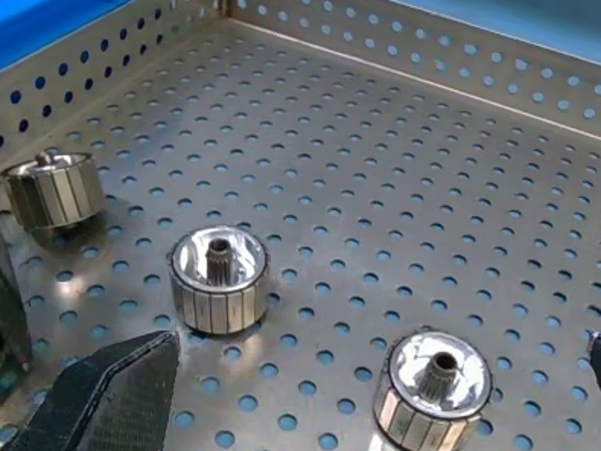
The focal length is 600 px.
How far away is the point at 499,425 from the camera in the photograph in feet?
0.661

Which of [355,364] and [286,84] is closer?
[355,364]

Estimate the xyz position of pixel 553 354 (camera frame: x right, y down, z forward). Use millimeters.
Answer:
(99, 50, 227)

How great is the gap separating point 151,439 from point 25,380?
0.135 m

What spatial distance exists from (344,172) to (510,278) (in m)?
0.095

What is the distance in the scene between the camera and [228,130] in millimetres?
325

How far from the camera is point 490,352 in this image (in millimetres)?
226

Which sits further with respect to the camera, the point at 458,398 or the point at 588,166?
the point at 588,166

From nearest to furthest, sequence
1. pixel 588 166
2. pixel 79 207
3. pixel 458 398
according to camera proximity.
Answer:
pixel 458 398
pixel 79 207
pixel 588 166

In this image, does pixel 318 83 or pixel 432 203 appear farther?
pixel 318 83

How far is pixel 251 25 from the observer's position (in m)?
0.413

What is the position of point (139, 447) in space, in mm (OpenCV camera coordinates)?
(-22, 31, 81)

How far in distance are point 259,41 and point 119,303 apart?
8.94 inches

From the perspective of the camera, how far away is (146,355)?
0.085 meters

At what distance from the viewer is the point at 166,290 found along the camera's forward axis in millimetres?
236

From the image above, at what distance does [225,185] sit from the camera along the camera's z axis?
11.38 inches

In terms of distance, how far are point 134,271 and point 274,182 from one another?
0.084 meters

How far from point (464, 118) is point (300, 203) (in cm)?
12.8

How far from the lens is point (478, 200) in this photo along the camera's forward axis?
0.294 metres

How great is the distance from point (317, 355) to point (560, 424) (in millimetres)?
90

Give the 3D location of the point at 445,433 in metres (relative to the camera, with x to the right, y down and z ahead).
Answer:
(0.045, 0.064, 0.179)

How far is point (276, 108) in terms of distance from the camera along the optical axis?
34.0 centimetres

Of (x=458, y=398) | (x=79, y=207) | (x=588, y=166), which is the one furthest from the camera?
(x=588, y=166)
